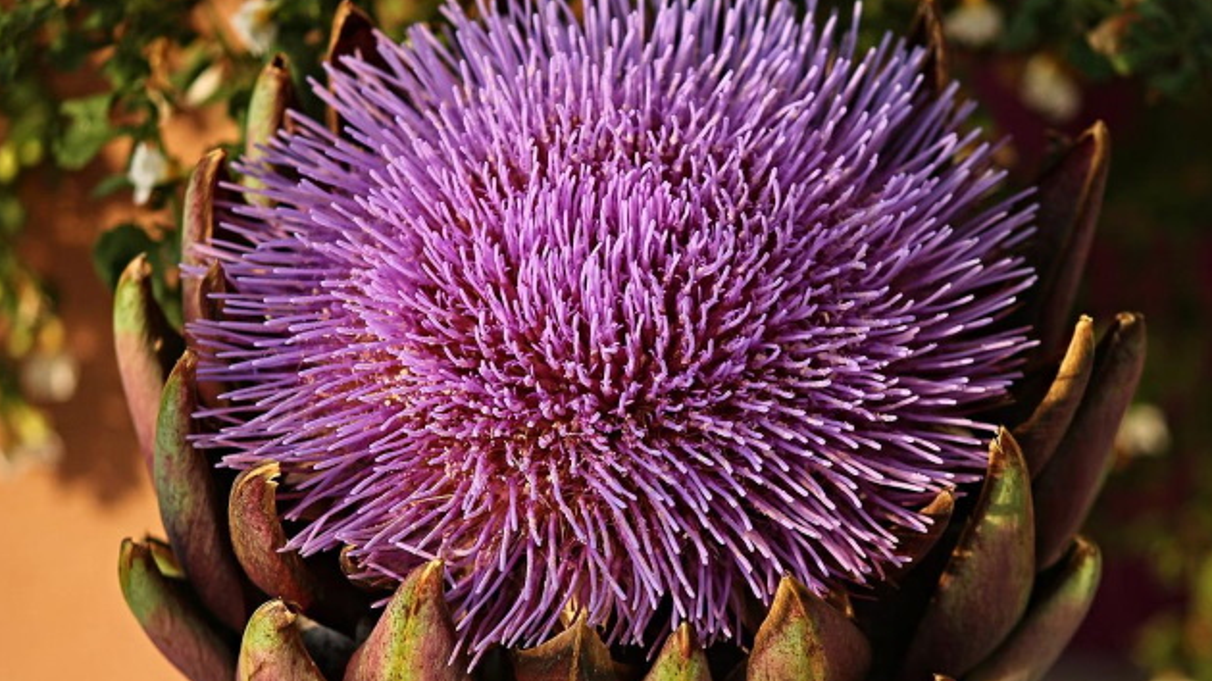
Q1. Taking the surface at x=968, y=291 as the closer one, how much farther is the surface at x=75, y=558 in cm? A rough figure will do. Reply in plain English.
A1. Approximately 9 centimeters.

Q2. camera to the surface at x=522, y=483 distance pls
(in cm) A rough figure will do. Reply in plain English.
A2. Somewhere near 28 centimeters.

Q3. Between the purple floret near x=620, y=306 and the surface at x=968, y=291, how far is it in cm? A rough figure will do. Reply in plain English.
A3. ~5 centimeters

